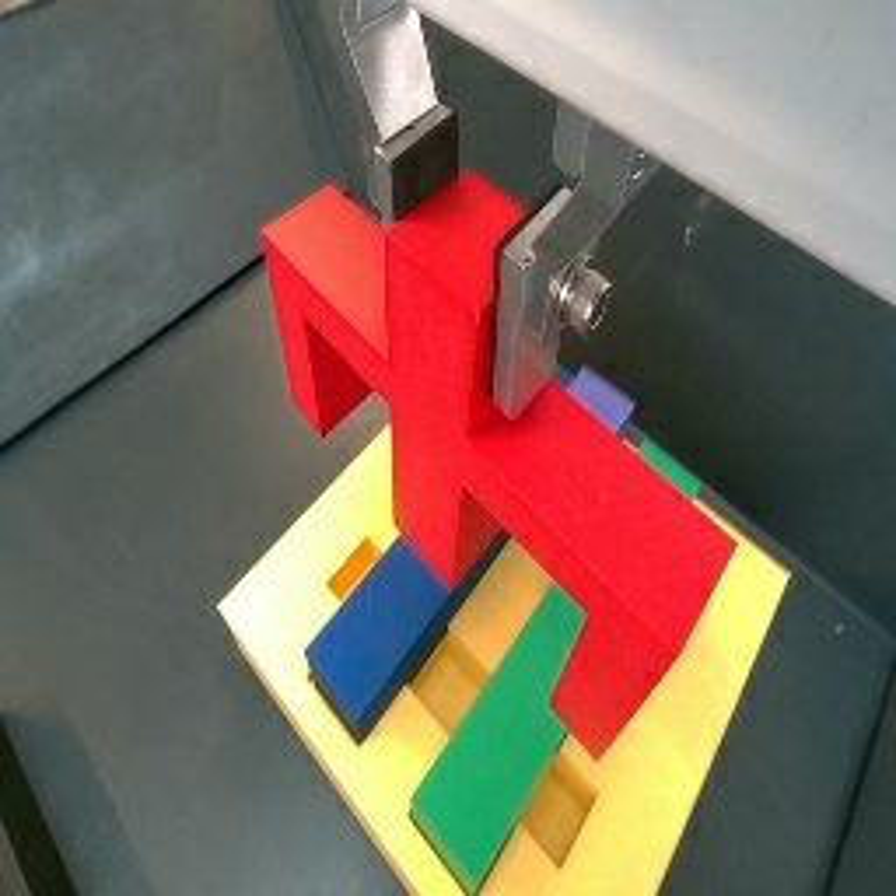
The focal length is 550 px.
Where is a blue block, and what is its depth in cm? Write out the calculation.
Position in the image: (400, 610)
Edge pixels: (360, 581), (437, 642)
Apparent size = √((437 − 360)² + (642 − 581)²) = 98 px
Real size ≈ 4.7 cm
Distance from the camera = focal length × real size ÷ apparent size = 550 × 4.7 ÷ 98 = 26.4 cm
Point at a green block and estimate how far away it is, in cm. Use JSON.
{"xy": [481, 785], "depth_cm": 23.3}
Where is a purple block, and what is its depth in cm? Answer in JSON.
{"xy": [610, 407], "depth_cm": 27.1}
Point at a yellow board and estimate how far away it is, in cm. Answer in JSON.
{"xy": [610, 827], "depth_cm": 25.0}
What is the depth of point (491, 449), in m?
0.143
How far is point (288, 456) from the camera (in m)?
0.409
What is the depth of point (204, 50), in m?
0.488
